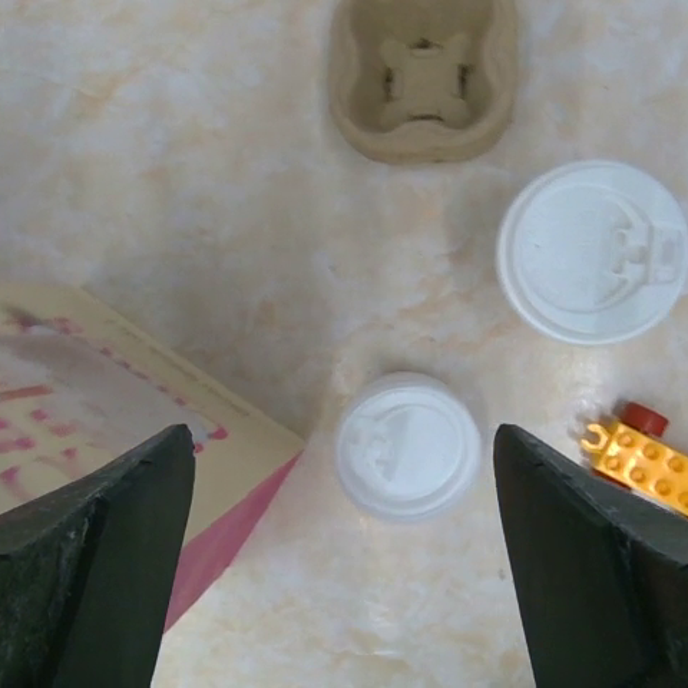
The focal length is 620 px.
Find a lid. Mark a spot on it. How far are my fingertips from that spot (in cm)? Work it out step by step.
Where the fingertips would meet: pixel (343, 434), depth ≈ 14.9 cm
Lid: pixel (594, 232), depth ≈ 28.9 cm
Forward = object depth - fingertip depth = 28.9 - 14.9 = 14.0 cm
Right of the fingertips ≈ 11.3 cm
Down from the fingertips ≈ -7.4 cm
Distance = √(forward² + right² + down²) = √(14.0² + 11.3² + (-7.4)²) = 19.5 cm
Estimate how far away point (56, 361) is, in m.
0.319
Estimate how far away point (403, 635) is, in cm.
42.9
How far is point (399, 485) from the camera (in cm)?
39.9
